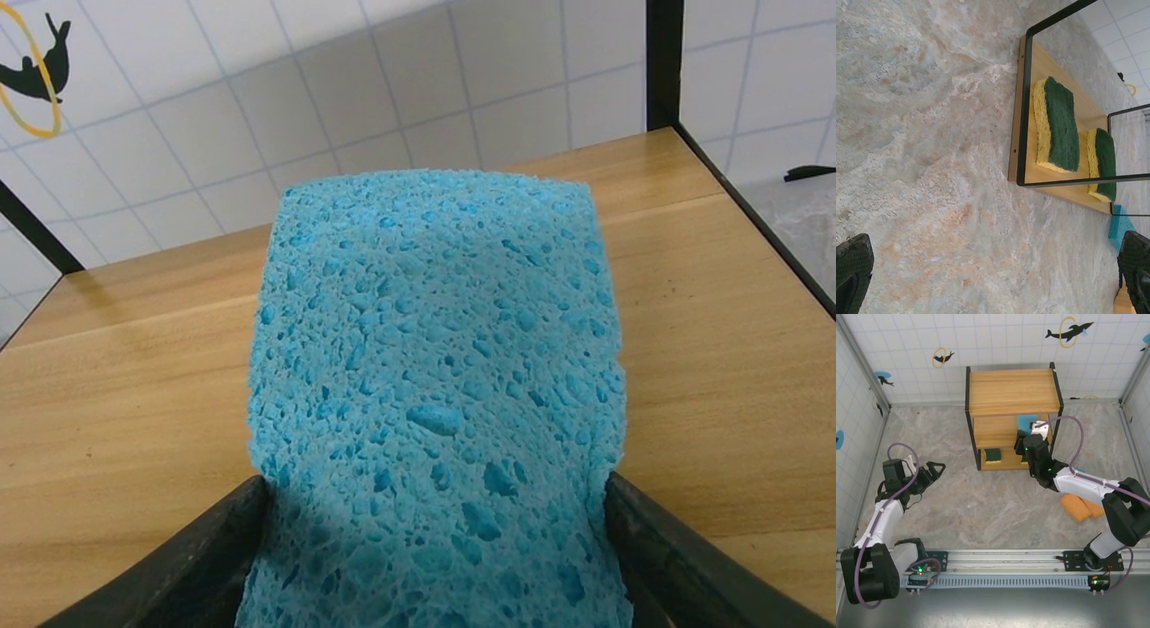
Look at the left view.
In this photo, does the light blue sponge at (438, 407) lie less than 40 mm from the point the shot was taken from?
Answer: No
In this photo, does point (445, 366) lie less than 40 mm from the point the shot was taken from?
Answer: No
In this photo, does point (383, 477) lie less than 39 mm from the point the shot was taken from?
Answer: No
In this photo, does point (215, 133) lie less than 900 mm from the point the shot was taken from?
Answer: Yes
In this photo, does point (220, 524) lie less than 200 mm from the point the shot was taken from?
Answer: Yes
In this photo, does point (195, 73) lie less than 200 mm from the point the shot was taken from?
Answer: No
